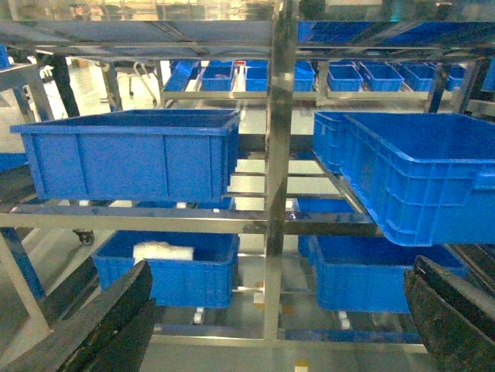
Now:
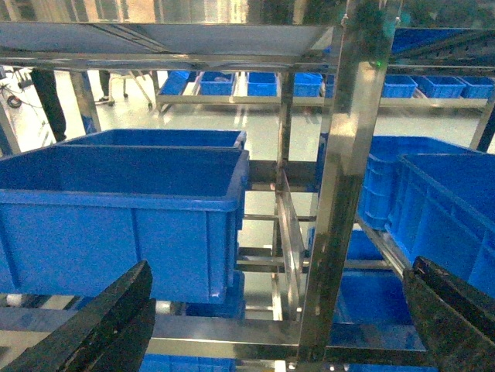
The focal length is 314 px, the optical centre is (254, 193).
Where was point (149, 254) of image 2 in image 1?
[173, 167]
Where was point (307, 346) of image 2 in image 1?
[272, 220]
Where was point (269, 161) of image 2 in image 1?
[259, 134]
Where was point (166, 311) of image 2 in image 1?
[183, 207]
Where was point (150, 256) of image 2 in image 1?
[173, 169]
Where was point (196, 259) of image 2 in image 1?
[203, 169]
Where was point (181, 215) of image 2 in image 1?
[193, 139]
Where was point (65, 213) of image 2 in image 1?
[120, 140]
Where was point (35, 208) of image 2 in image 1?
[102, 137]
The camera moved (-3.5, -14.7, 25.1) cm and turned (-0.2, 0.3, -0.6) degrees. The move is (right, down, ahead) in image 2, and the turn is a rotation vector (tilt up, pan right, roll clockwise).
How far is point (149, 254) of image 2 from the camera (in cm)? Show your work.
Same point in image 1: (173, 167)
Lens distortion: small
Corrected for the turn = (173, 167) rotated by (0.2, -0.3, 0.6) degrees = (172, 165)
Disparity in y = 165 - 254 = -89 px
Pixels from centre = 165 - 193 = -28 px
Depth = (focal length × move down - pixels from centre × move ahead) / disparity = (314 × (-14.7) - (-28) × 25.1) / (-89) = (-4615.8 - (-702.8)) / (-89) = -3913 / (-89) = 44.0 cm
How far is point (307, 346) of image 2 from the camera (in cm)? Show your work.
Same point in image 1: (272, 220)
Lens distortion: small
Corrected for the turn = (272, 220) rotated by (0.2, -0.3, 0.6) degrees = (270, 219)
Disparity in y = 219 - 346 = -127 px
Pixels from centre = 219 - 193 = 26 px
Depth = (focal length × move down - pixels from centre × move ahead) / disparity = (314 × (-14.7) - 26 × 25.1) / (-127) = (-4615.8 - 652.6) / (-127) = -5268.4 / (-127) = 41.5 cm
